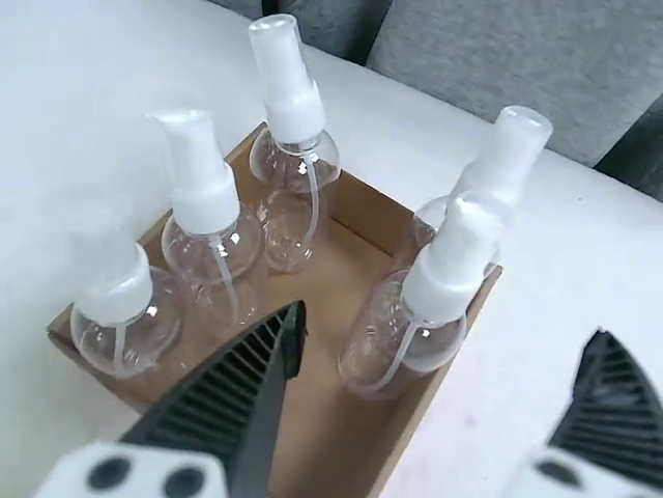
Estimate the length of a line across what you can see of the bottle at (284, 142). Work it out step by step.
Real size ≈ 3.5 cm
Opposite edges: (252, 147), (331, 137)
Size in the image = sqrt((331 - 252)^2 + (147 - 137)^2) = 80 px
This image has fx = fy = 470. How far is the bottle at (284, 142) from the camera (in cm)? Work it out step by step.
Distance = focal length * real size / size in the image = 470 * 3.5 / 80 = 20.6 cm
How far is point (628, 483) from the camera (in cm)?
7.2
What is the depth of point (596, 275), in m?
0.312
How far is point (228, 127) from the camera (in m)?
0.335
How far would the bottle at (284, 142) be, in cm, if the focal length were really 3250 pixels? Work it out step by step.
Distance = focal length * real size / size in the image = 3250 * 3.5 / 80 = 142.2 cm
